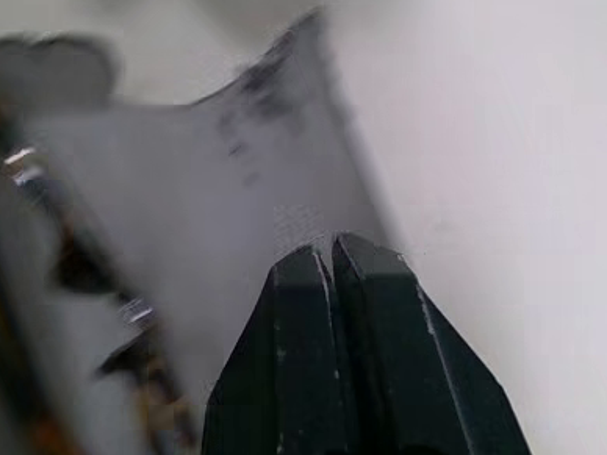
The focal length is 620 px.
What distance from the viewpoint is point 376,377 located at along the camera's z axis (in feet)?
0.215

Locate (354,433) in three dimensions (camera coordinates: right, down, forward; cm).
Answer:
(0.5, 2.1, 6.3)

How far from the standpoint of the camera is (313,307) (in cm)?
7.3

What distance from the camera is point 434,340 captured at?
69 mm

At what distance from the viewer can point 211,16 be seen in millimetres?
198

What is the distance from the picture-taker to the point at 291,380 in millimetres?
64

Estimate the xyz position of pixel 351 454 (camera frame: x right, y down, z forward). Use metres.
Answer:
(0.005, 0.022, 0.060)

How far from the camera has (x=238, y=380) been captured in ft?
0.216

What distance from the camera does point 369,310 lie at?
0.233 ft

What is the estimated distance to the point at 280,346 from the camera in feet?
0.222

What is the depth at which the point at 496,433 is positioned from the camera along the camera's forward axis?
0.205 ft

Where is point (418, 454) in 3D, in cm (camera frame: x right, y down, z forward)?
(1.1, 2.2, 5.9)
